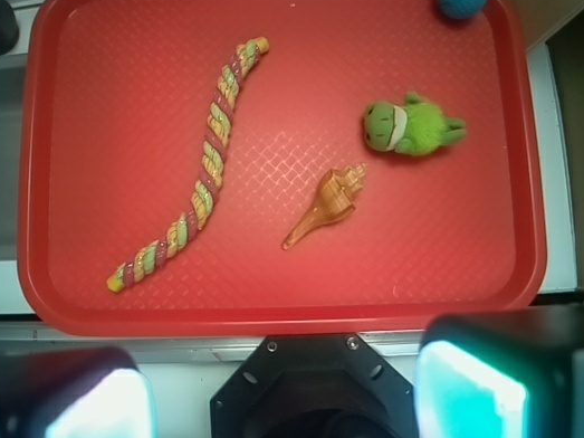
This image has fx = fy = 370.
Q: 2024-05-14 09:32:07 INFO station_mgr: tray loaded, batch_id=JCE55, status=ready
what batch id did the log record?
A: The log recorded batch id JCE55.
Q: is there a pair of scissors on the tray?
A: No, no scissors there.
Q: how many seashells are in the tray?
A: There is one seashell in the tray.
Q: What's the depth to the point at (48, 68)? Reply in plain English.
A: In this image, the depth of the point at (48, 68) is roughly 0.297 meters.
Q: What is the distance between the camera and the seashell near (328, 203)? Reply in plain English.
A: The scene depth at the seashell near (328, 203) is 0.272 meters.
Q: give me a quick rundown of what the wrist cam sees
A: A red tray holds a twisted multicolored rope-like piece, an orange-brown seashell and a small green plush toy. Part of a blue ball-like object shows at the top right edge. The dark gripper parts are at the bottom of the view, with a bright cyan glow on them.
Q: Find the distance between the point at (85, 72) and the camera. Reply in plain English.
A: By my estimate, the point at (85, 72) is 0.302 meters from the camera.
